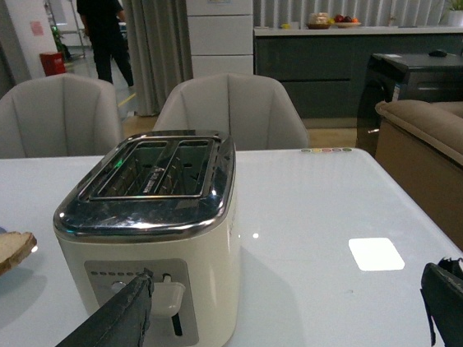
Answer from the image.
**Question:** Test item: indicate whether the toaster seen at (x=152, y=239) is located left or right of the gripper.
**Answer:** Left.

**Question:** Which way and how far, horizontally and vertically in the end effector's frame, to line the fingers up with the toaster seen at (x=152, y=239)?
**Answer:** 0.081 m left, 0.081 m down.

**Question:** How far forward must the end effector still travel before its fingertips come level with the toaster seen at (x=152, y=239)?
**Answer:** 0.126 m.

